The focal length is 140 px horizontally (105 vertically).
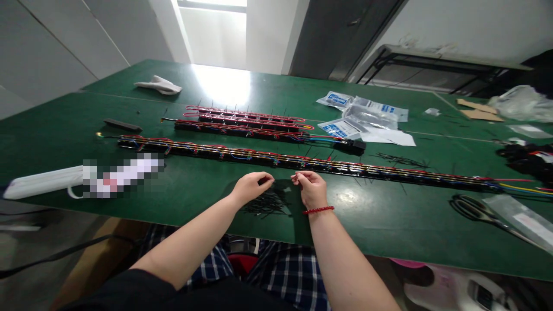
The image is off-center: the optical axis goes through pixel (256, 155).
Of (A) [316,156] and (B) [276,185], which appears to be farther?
(A) [316,156]

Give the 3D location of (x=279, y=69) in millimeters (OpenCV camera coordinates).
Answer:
(421, -2128, 2582)

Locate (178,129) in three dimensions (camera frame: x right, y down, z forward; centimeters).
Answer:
(-31.4, -13.8, 55.8)

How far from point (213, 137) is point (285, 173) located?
1.068 ft

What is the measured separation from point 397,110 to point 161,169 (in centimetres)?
116.5

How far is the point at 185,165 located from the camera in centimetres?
44.3

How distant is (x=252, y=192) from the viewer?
1.083 ft

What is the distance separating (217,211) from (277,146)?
1.120ft

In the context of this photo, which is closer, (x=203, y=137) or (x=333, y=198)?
(x=333, y=198)

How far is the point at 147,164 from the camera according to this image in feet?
1.396

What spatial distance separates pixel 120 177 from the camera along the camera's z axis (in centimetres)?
39.8

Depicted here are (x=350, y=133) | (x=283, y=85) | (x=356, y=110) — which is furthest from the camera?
(x=283, y=85)

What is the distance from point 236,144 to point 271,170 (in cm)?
18.6

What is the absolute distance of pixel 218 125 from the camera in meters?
0.536

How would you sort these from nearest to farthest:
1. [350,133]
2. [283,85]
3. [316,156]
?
[316,156] → [350,133] → [283,85]

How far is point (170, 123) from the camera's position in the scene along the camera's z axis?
578 millimetres

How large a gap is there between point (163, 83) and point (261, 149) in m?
0.760

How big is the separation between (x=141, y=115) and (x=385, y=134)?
42.52 inches

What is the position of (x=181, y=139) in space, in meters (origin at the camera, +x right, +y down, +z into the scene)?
(-0.279, -0.075, 0.513)

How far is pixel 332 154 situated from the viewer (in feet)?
1.698

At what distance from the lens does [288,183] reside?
40.9 cm

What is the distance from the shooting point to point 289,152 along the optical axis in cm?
49.9

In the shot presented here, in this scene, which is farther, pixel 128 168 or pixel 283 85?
pixel 283 85
